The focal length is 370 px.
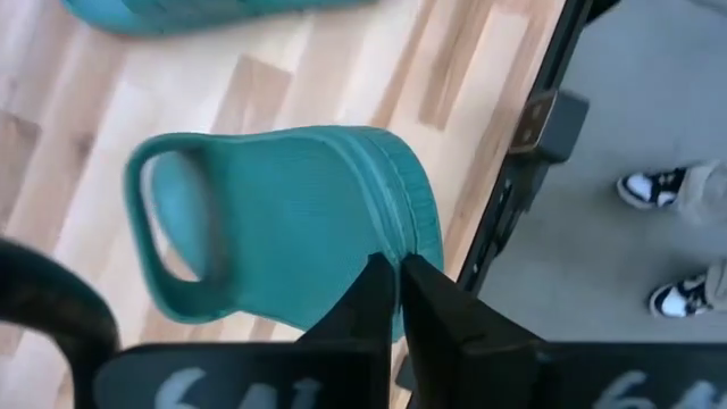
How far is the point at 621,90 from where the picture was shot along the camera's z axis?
1.071 m

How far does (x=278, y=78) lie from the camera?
1.000ft

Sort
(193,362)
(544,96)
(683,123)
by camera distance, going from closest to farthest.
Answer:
(193,362)
(544,96)
(683,123)

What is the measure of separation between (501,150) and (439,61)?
90 mm

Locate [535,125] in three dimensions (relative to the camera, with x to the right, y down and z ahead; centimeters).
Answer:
(12.5, -6.1, 26.9)

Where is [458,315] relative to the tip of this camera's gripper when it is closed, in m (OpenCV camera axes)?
(0.007, 0.001, -0.042)

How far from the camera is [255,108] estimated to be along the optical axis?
1.003 feet

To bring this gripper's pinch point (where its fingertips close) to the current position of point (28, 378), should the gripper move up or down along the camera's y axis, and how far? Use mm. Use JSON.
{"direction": "down", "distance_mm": 127}

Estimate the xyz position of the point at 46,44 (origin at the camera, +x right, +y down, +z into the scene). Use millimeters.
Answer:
(-267, -136, 304)

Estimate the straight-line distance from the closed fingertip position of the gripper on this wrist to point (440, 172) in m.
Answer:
0.211

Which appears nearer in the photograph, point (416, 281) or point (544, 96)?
point (416, 281)

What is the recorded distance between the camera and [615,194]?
3.635 feet

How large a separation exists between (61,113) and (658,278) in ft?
4.706

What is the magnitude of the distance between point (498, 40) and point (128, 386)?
339 millimetres

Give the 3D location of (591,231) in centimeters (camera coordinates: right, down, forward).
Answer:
(69.1, 7.2, 112.0)

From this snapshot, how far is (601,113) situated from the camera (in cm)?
107.3

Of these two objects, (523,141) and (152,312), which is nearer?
(523,141)

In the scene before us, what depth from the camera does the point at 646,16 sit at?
3.461ft

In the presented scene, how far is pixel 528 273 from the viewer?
1128 millimetres

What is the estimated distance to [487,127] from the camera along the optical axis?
0.307 metres

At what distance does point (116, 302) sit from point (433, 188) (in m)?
0.286

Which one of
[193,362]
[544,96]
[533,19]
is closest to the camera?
[193,362]

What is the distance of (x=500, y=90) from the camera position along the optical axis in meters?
0.306

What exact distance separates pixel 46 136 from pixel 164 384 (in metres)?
0.377

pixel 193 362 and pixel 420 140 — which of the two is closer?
pixel 193 362

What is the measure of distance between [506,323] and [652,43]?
4.532 ft

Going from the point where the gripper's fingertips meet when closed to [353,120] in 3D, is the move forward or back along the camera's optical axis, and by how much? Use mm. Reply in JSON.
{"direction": "forward", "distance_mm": 197}
